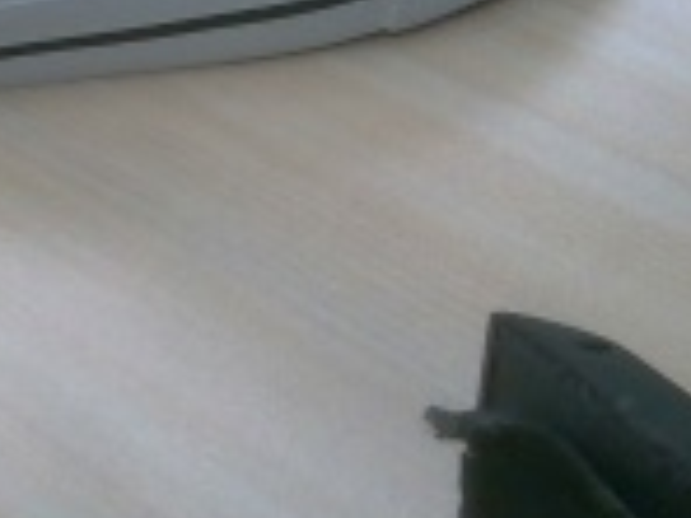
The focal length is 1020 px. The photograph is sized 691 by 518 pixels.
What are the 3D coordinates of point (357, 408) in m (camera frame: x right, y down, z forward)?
(0.001, 0.023, 0.158)

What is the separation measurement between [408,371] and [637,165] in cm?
6.0

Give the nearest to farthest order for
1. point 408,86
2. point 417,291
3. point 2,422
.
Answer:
1. point 2,422
2. point 417,291
3. point 408,86

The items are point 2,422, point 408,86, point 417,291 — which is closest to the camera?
point 2,422

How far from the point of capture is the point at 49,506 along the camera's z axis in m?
0.140

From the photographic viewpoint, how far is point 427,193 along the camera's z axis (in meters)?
0.184

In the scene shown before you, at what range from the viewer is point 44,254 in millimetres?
166

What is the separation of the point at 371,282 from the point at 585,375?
0.083m

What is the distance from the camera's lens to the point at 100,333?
0.158 m

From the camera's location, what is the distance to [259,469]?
0.490 ft

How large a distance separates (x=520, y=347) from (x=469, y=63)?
114 millimetres

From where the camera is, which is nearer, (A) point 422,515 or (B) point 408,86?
(A) point 422,515

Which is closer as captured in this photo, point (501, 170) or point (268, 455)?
point (268, 455)

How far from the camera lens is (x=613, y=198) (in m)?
0.189

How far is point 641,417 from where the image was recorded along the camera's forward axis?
83mm

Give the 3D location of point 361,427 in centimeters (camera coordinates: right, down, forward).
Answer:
(0.2, 2.5, 15.6)

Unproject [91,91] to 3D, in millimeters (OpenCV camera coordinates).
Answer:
(-48, -32, 188)

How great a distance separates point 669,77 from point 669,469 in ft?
0.467

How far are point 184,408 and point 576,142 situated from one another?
0.287 ft

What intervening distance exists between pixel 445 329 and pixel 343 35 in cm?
6.4

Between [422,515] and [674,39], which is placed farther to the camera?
[674,39]

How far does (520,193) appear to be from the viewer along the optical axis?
0.187 meters

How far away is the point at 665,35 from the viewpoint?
214 millimetres
